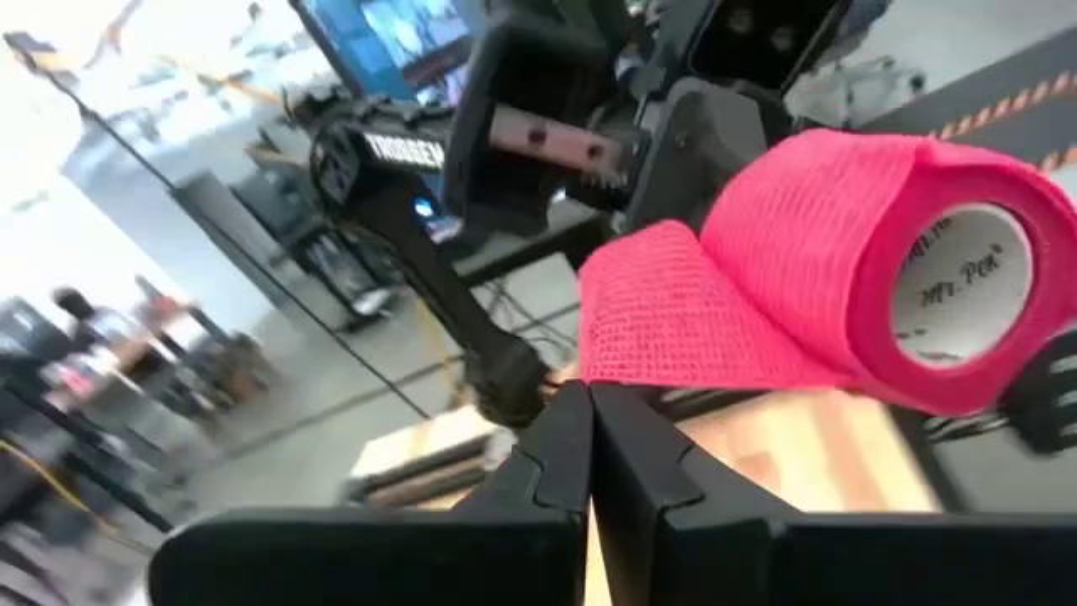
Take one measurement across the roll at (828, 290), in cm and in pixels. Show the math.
True span ≈ 4.7 cm
Edges: (819, 385), (844, 134)
Apparent span = √((844 − 819)² + (385 − 134)²) = 252 px
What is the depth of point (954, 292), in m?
0.098
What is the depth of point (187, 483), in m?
3.996
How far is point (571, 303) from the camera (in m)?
2.875
